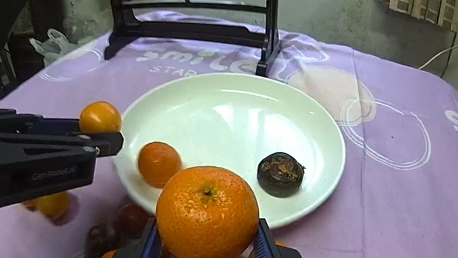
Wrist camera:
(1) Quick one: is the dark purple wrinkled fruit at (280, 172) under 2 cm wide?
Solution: no
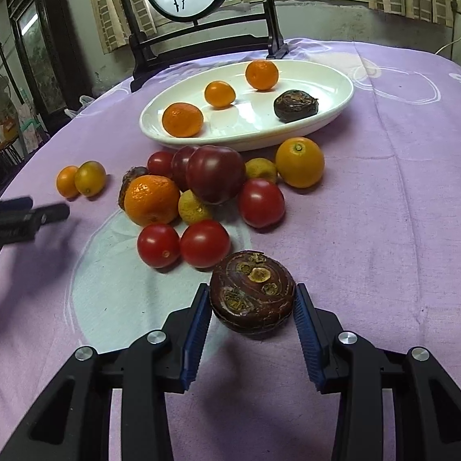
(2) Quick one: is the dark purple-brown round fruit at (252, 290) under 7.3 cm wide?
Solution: yes
